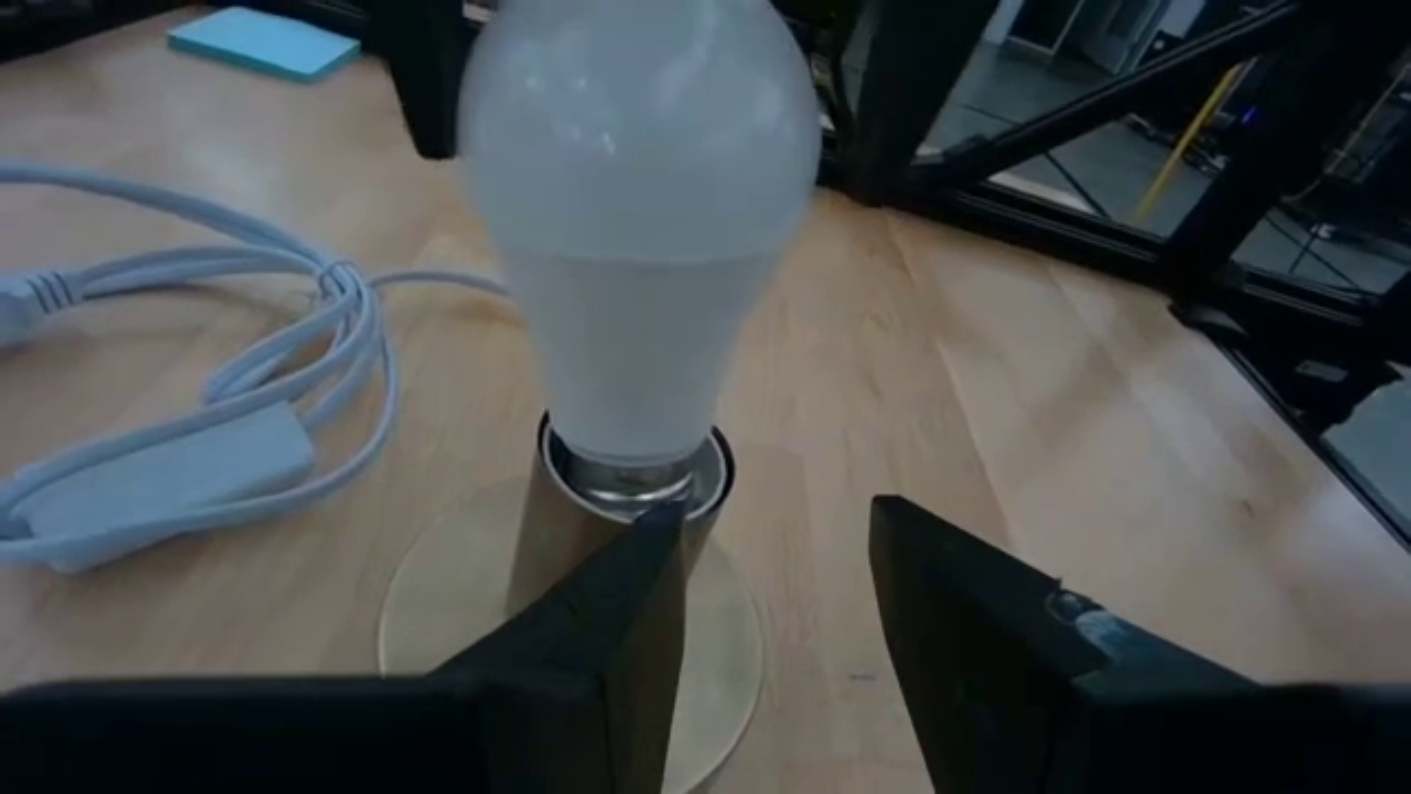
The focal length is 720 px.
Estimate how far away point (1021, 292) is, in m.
0.472
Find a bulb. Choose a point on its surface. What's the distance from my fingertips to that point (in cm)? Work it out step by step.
Where the fingertips would meet: pixel (776, 528), depth ≈ 11.0 cm
Bulb: pixel (640, 133), depth ≈ 9.7 cm
Ahead = object depth − fingertip depth = 9.7 − 11.0 = -1.3 cm
Right of the fingertips ≈ -2.0 cm
Down from the fingertips ≈ -5.6 cm
Distance = √(ahead² + right² + down²) = √((-1.3)² + (-2.0)² + (-5.6)²) = 6.1 cm
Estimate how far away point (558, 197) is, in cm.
10.2
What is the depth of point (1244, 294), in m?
0.551
